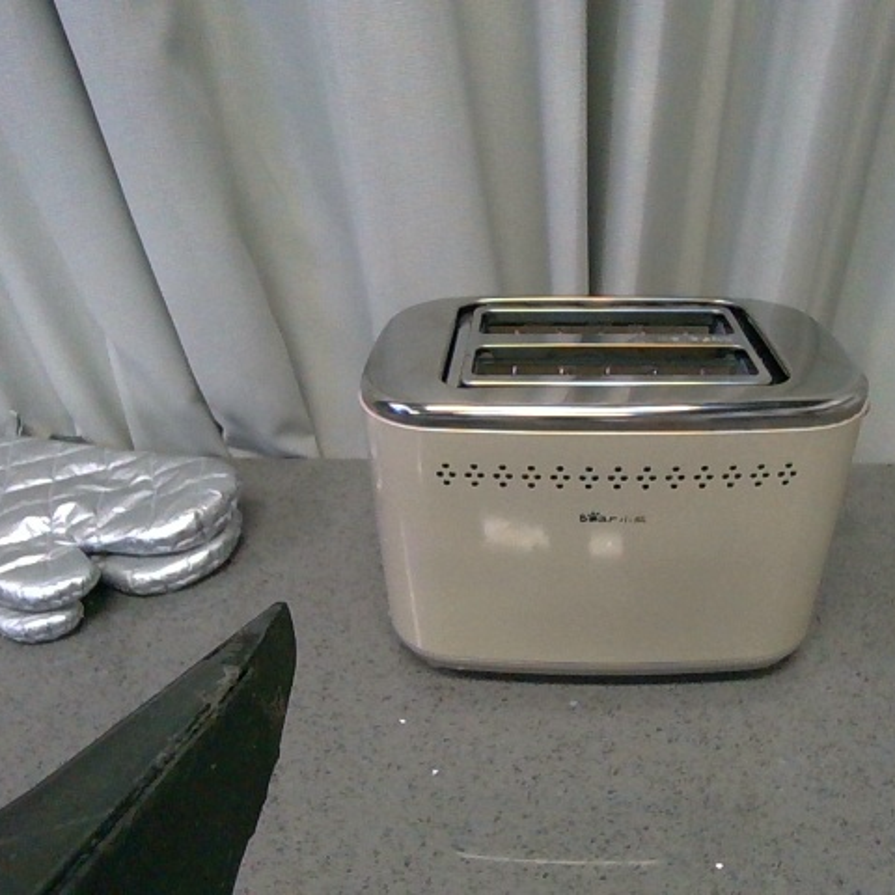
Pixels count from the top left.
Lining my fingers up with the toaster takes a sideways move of 3.2 centimeters right.
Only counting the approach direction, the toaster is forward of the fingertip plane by 22.2 centimeters.
